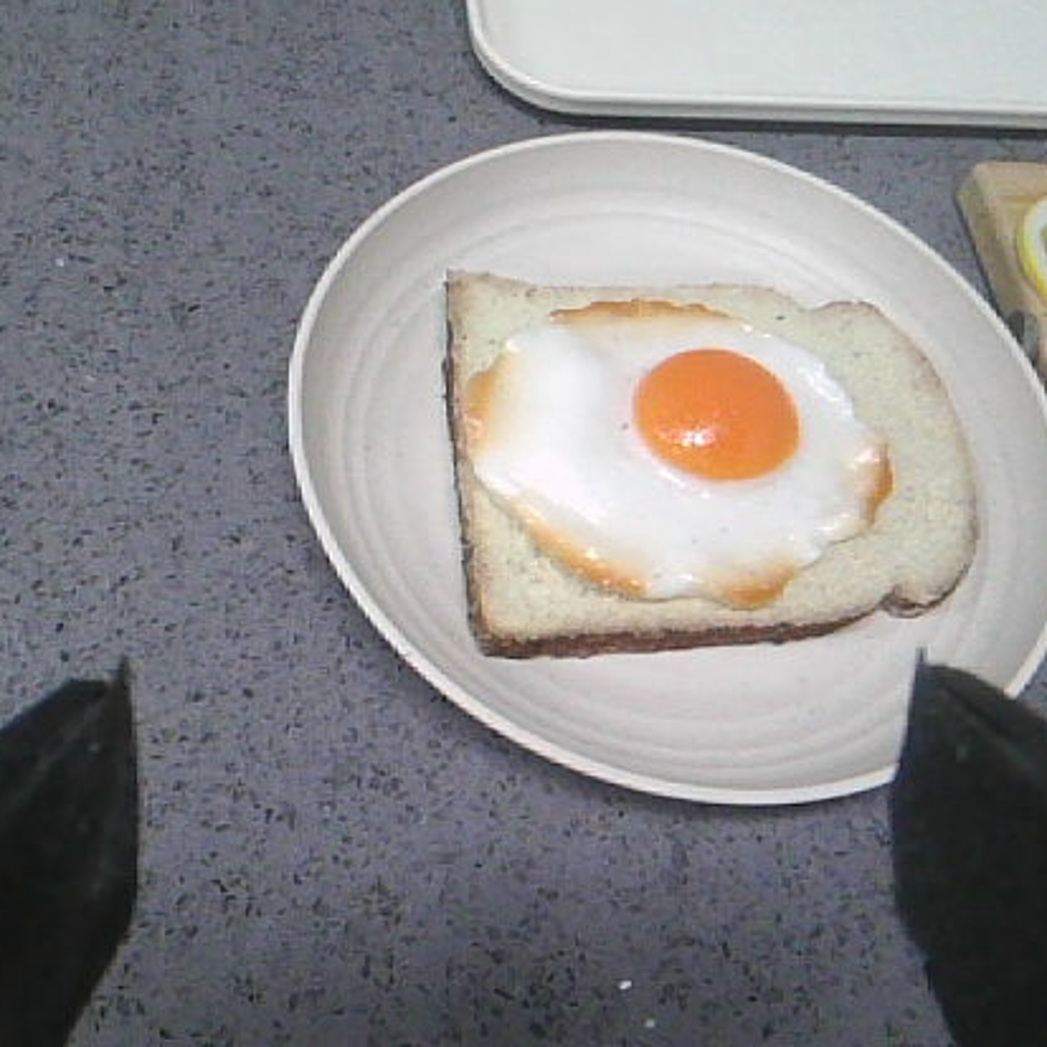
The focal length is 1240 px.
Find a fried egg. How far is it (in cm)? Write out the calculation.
Position in the image: (680, 455)
Endpoints: (556, 314), (790, 577)
Apparent span = √((790 - 556)² + (577 - 314)²) = 352 px
Actual span ≈ 9.0 cm
Distance from the camera = focal length × actual span / apparent span = 1240 × 9.0 / 352 = 31.7 cm
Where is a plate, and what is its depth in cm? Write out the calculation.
Position in the image: (799, 721)
Endpoints: (316, 285), (1044, 649)
Apparent span = √((1044 - 316)² + (649 - 285)²) = 814 px
Actual span ≈ 19.5 cm
Distance from the camera = focal length × actual span / apparent span = 1240 × 19.5 / 814 = 29.7 cm
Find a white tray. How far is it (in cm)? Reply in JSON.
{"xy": [984, 19], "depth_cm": 47.1}
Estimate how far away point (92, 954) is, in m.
0.094
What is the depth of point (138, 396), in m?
0.320
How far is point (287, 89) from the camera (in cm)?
39.1
